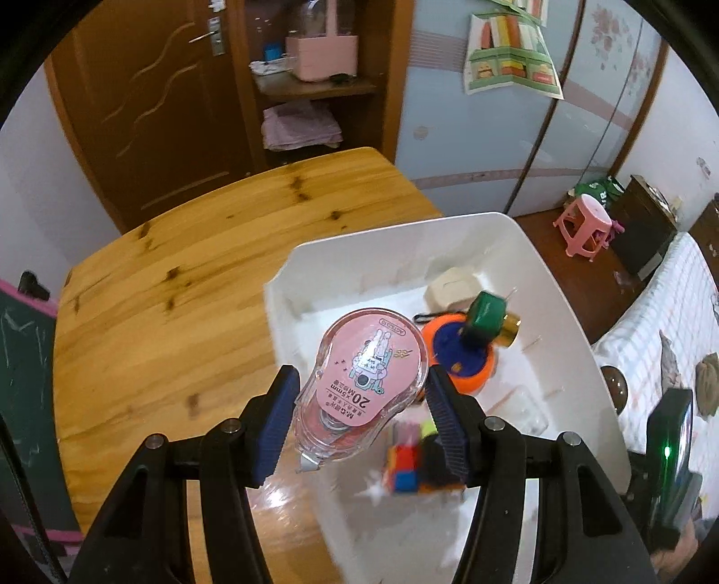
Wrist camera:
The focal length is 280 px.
What is the depth value of the pink stool at (588, 205) in inches? Number only.
=> 41.8
Would the pink label at (373, 361) go between two walls 1 in apart? Write 1 for yes and 0 for no.
=> 0
Report the depth value at the pink label at (373, 361). Answer in inches. Number only.
=> 4.2
